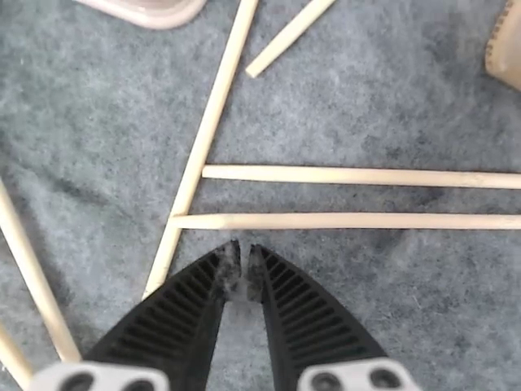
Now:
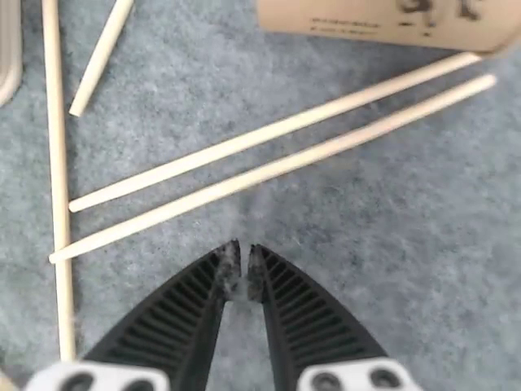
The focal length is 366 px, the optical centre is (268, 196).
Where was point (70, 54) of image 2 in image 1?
[266, 3]
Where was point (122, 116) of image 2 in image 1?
[291, 95]
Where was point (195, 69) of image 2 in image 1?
[387, 77]
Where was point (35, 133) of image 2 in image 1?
[194, 74]
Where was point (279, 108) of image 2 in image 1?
[453, 156]
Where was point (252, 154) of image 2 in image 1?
[406, 191]
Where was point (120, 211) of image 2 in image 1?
[249, 195]
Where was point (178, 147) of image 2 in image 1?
[335, 152]
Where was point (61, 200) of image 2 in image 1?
[196, 160]
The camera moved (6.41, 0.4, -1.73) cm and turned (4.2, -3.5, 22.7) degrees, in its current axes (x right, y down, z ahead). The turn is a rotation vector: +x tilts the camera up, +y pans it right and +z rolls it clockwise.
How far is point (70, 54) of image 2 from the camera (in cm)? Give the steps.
Match in image 1: (266, 3)
Lens distortion: small
Without the rotation = (266, 3) rotated by (-4.2, 3.5, -22.7) degrees = (221, 47)
Disparity in x = 221 - 70 = 151 px
Pixels from centre = 221 - 268 = -47 px
Depth = (focal length * move right - pixels from centre * move ahead) / disparity = (366 * 6.41 - (-47) * (-1.73)) / 151 = (2346.06 - 81.31) / 151 = 2264.75 / 151 = 15.0 cm
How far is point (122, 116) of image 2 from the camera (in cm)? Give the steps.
Match in image 1: (291, 95)
Lens distortion: small
Without the rotation = (291, 95) rotated by (-4.2, 3.5, -22.7) degrees = (277, 117)
Disparity in x = 277 - 122 = 155 px
Pixels from centre = 277 - 268 = 9 px
Depth = (focal length * move right - pixels from centre * move ahead) / disparity = (366 * 6.41 - 9 * (-1.73)) / 155 = (2346.06 - (-15.57)) / 155 = 2361.63 / 155 = 15.2 cm
